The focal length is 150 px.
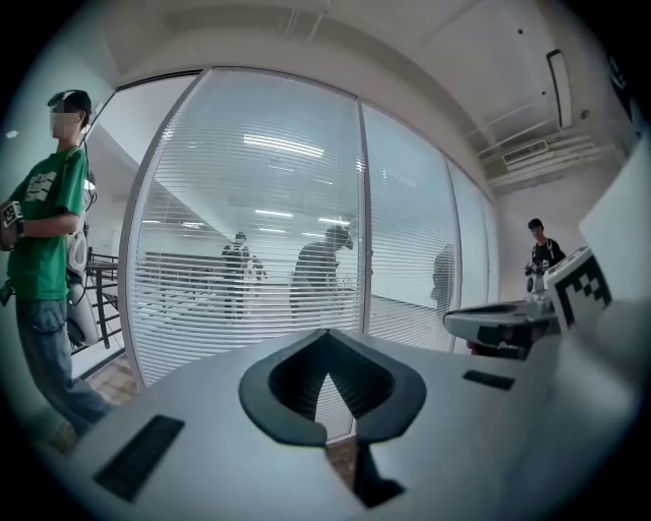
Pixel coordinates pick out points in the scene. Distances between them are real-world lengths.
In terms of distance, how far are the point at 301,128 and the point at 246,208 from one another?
1.395ft

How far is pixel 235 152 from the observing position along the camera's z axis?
17.50 inches

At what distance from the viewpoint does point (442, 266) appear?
33.20 inches

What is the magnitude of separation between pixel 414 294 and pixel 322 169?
2.477 ft

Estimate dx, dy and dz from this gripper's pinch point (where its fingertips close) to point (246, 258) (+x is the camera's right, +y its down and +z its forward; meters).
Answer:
(-0.266, -0.054, 0.360)

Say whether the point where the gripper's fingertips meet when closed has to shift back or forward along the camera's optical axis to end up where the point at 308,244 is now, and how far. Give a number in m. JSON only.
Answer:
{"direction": "forward", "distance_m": 0.442}

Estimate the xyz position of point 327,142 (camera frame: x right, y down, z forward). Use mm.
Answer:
(6, -511, 579)

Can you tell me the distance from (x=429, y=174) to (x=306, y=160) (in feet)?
2.734

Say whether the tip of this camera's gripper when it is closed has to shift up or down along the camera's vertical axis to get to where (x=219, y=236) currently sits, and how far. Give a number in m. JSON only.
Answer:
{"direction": "up", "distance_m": 0.127}

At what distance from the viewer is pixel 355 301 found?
2.006ft

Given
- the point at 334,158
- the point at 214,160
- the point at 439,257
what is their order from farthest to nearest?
1. the point at 439,257
2. the point at 334,158
3. the point at 214,160

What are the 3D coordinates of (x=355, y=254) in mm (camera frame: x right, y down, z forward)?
(122, -18, 621)

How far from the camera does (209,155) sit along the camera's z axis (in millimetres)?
408

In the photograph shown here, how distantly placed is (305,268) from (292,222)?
0.171 m

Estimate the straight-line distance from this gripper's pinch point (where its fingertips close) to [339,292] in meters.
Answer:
0.487

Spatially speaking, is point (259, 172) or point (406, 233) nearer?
point (259, 172)

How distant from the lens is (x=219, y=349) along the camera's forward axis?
1.351ft

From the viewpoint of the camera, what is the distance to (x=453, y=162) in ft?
3.216

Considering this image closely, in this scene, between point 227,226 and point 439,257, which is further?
point 439,257

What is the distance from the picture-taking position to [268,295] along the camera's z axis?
0.492 m

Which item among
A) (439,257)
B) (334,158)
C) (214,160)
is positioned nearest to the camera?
(214,160)

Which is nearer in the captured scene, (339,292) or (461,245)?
(339,292)

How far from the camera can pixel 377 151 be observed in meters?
0.682

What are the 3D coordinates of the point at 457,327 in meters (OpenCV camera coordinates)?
(0.150, 0.078, 0.135)

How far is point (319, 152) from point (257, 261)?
0.504m

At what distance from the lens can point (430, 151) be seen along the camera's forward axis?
2.832 ft

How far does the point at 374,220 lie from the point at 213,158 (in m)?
0.690
